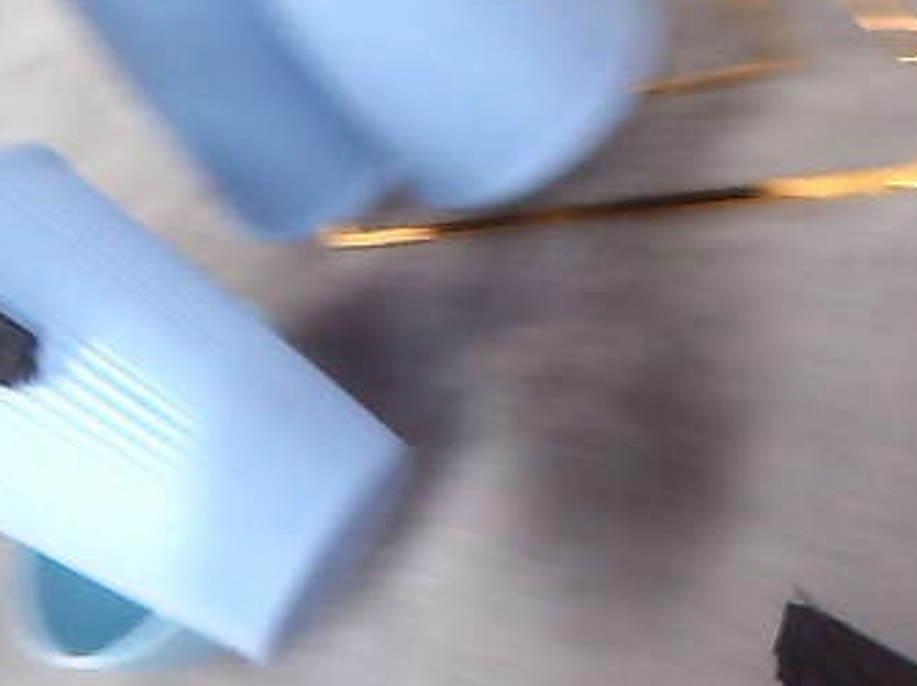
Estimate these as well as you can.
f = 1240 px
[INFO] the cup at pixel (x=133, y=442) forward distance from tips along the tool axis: 117 millimetres
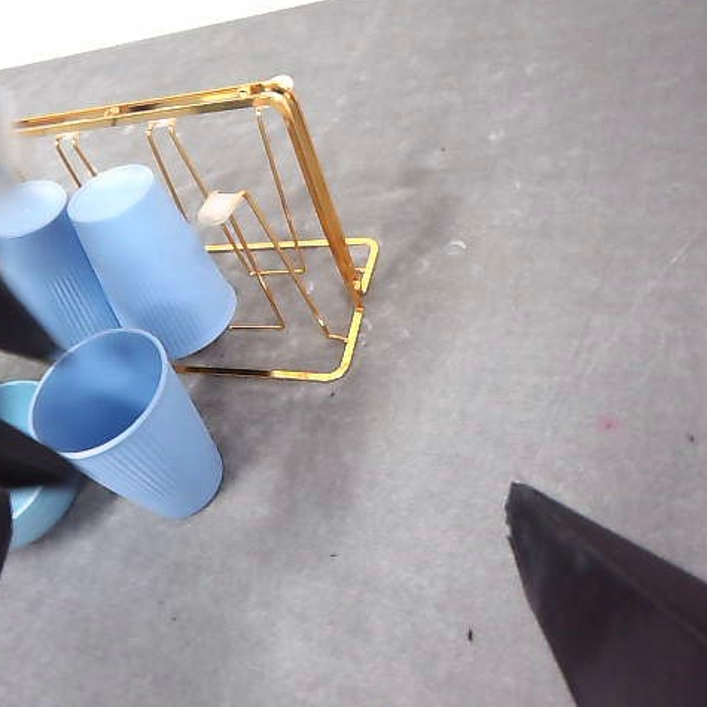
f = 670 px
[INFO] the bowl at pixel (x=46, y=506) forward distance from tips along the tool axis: 243 millimetres
